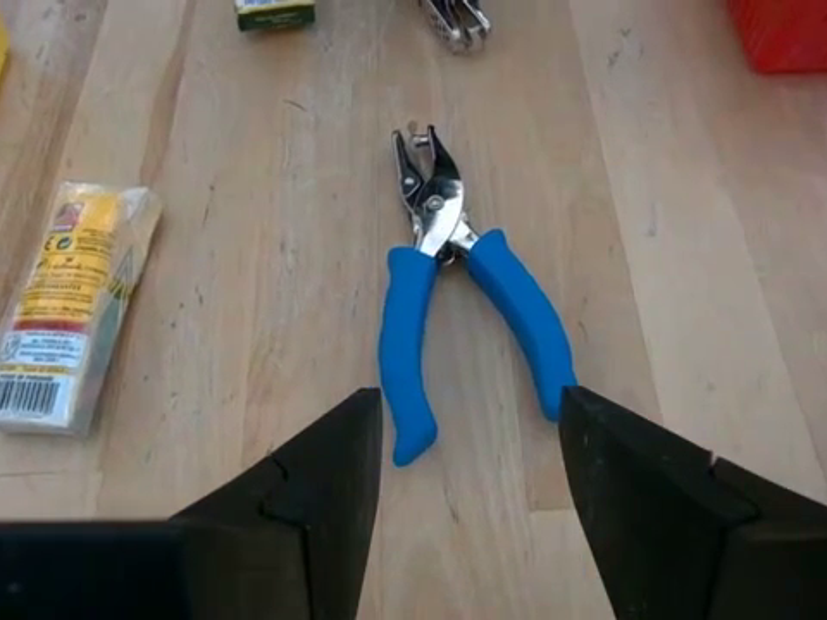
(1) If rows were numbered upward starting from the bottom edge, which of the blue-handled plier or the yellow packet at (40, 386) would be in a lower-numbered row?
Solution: The yellow packet.
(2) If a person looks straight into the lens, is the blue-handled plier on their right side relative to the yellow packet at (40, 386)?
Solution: No.
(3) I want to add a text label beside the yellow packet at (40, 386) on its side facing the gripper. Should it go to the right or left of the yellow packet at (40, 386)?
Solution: Right.
